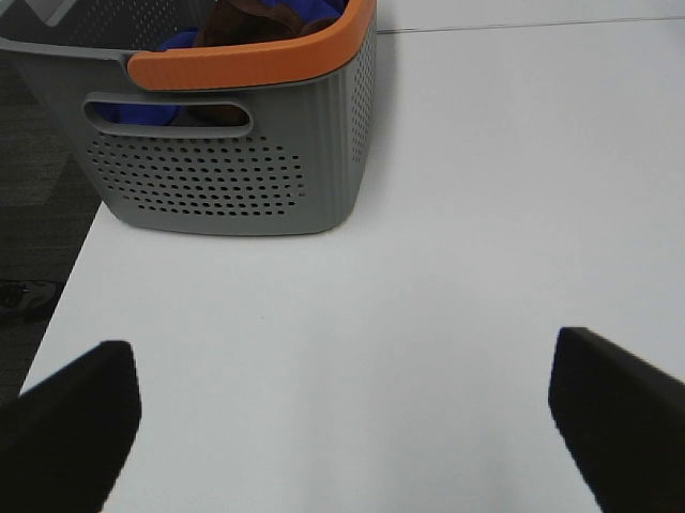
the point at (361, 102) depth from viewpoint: 45.5 centimeters
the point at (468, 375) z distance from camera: 38.3 centimeters
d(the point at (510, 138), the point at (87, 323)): 43.5 centimeters
